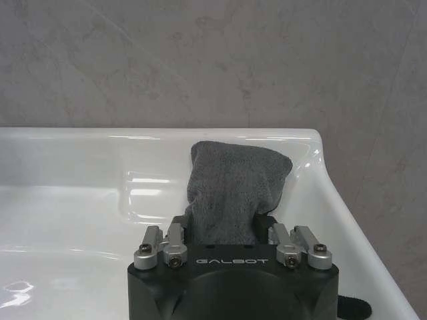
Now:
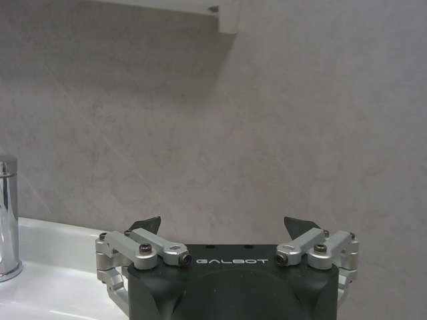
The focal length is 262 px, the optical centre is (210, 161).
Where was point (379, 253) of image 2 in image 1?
out of view
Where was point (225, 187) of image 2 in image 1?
[262, 21]
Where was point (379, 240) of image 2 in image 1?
out of view
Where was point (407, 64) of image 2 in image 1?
out of view
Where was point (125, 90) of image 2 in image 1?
out of view
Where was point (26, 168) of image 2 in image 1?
out of view
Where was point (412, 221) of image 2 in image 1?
out of view
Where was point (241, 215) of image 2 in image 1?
[292, 69]
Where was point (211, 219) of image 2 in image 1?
[243, 85]
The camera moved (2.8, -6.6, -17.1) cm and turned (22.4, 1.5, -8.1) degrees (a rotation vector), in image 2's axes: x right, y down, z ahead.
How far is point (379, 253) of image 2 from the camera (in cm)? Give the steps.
In image 1: out of view, so can't triangulate
Estimated depth ≈ 45.1 cm
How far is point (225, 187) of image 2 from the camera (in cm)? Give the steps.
In image 1: (262, 21)
Lens distortion: small
With the camera's turn undone = (262, 21) rotated by (-22.4, -1.5, 8.1) degrees = (260, 142)
Disparity in y = 142 - 187 = -45 px
Pixels from centre = 142 - 161 = -19 px
Depth = (focal length · move down - pixels from centre · move ahead) / disparity = (262 · (-6.6) - (-19) · (-17.1)) / (-45) = (-1729.2 - 324.9) / (-45) = -2054.1 / (-45) = 45.6 cm
